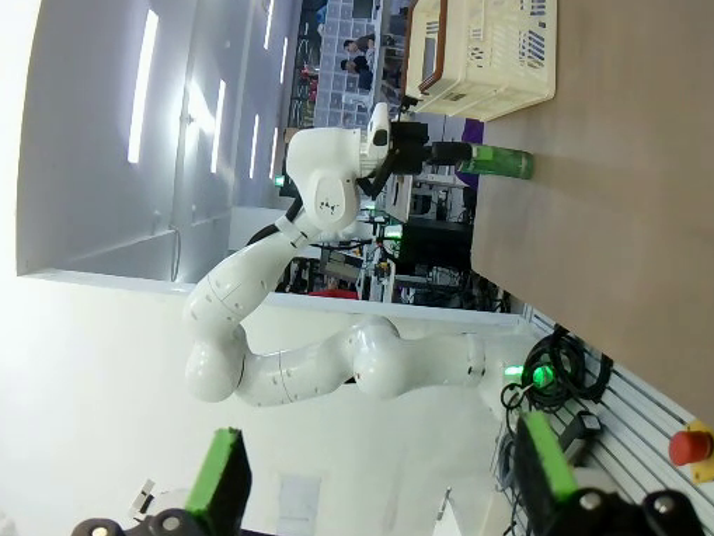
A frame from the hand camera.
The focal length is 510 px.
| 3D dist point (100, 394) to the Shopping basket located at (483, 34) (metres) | 2.05 |
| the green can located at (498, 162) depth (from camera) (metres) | 0.83 |
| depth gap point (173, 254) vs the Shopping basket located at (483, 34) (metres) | 3.39 |
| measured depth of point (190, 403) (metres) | 1.99 |
